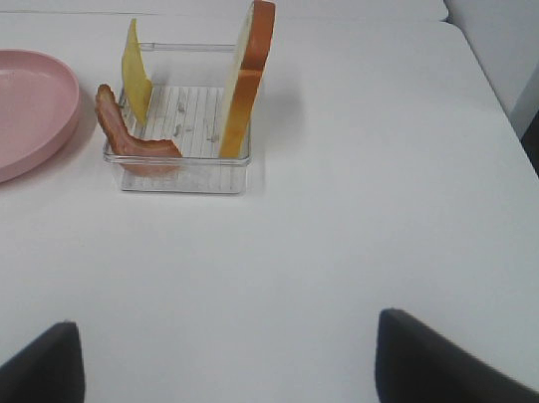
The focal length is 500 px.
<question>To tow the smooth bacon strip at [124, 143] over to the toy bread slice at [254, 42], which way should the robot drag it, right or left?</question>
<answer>right</answer>
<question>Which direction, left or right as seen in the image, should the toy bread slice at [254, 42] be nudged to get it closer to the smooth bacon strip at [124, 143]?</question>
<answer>left</answer>
